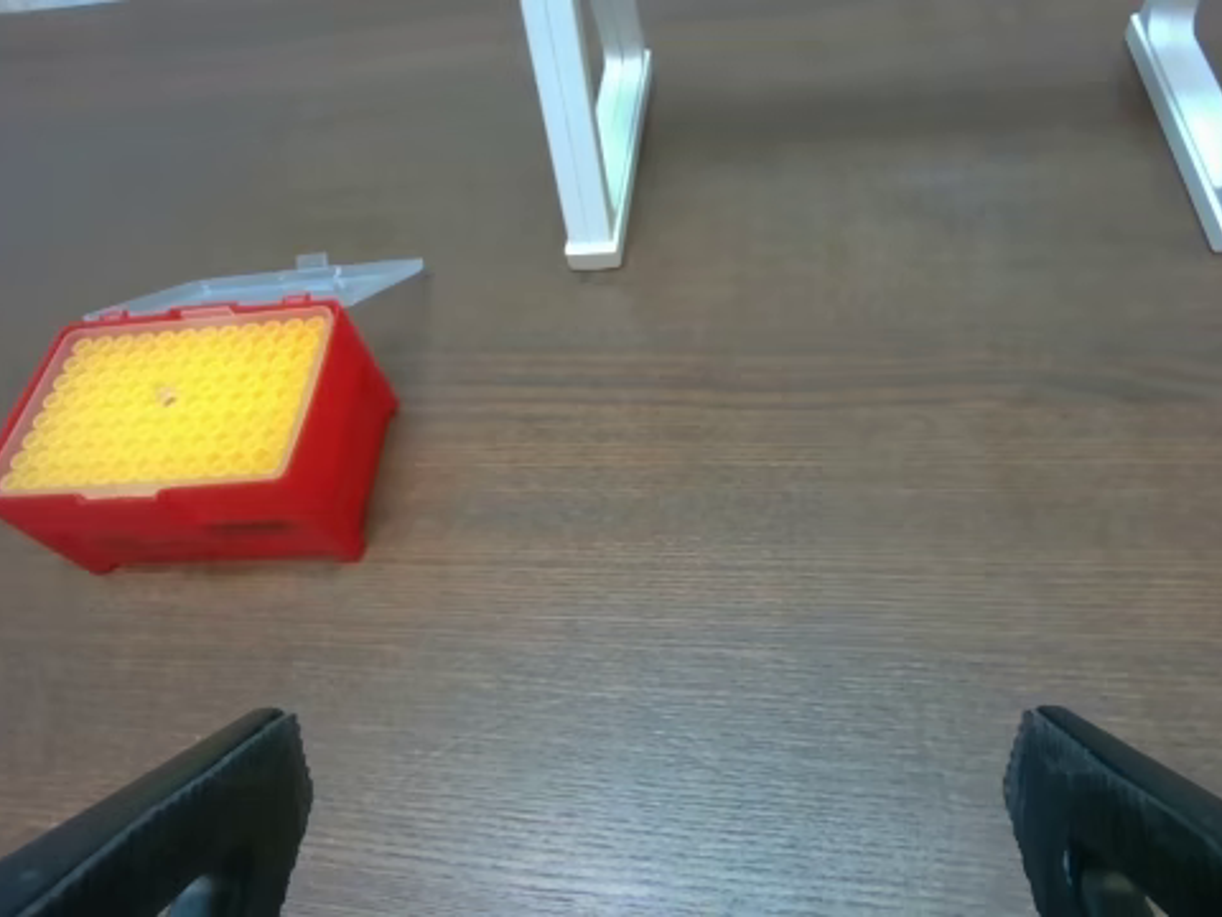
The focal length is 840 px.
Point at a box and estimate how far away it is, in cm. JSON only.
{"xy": [187, 447], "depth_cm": 29.6}
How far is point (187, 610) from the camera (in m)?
0.327
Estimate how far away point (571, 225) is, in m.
0.389
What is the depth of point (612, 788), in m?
0.267
